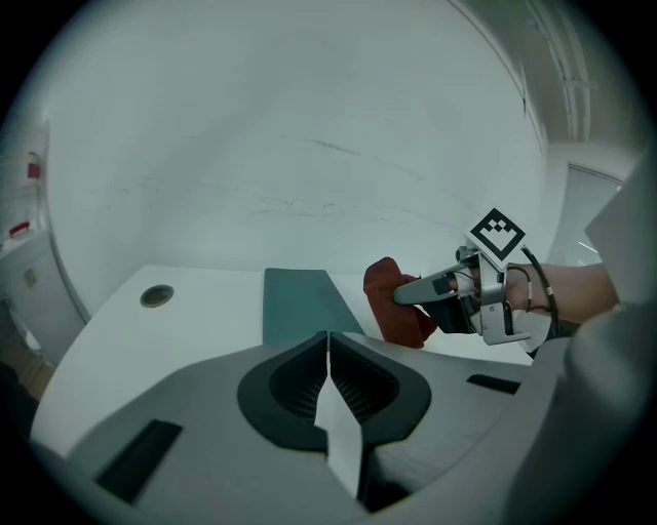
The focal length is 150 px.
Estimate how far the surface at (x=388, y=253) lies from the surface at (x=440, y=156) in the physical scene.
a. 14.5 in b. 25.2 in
a
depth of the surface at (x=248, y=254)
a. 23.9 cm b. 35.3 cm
b
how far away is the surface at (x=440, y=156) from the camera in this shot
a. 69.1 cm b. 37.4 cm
b
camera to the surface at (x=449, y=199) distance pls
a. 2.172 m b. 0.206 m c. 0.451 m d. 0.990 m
c
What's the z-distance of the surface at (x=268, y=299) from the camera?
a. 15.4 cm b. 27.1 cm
b
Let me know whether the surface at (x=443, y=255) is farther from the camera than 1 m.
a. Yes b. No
b
